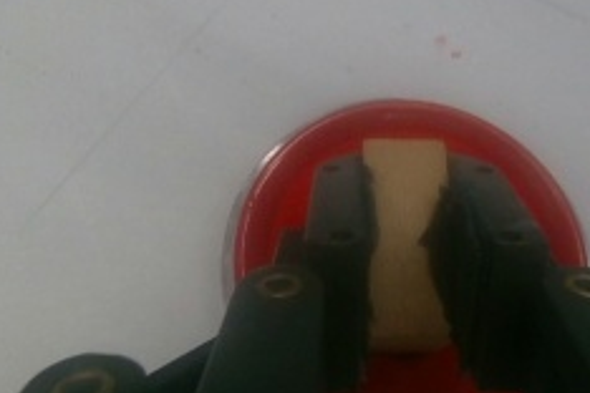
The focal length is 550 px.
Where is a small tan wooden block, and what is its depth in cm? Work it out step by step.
Pixel: (404, 162)
Opposite edges: (405, 139), (405, 351)
Size in the image = 351 − 139 = 212 px
Real size ≈ 3.6 cm
Depth = focal length × real size ÷ size in the image = 550 × 3.6 ÷ 212 = 9.3 cm
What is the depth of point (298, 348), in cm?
6.0
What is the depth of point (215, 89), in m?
0.147
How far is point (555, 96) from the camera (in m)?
0.156
